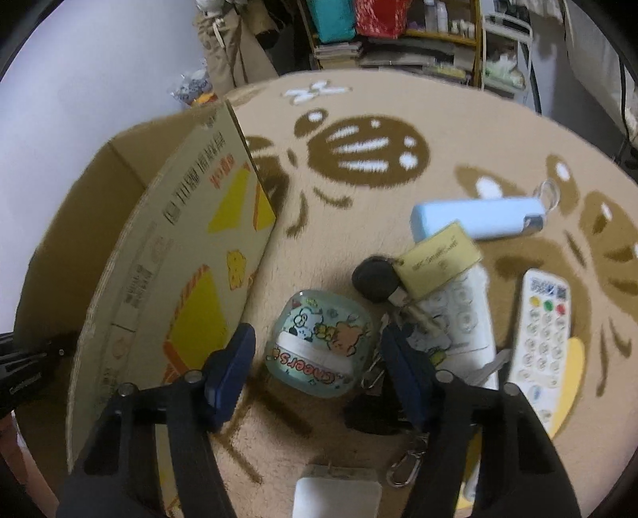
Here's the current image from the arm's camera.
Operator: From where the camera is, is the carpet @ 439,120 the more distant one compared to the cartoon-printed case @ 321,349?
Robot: yes
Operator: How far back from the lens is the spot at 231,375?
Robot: 76 millimetres
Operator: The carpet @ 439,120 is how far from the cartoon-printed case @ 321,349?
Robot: 256 millimetres
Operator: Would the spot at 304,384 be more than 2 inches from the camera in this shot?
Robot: yes
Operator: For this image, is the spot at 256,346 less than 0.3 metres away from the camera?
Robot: yes
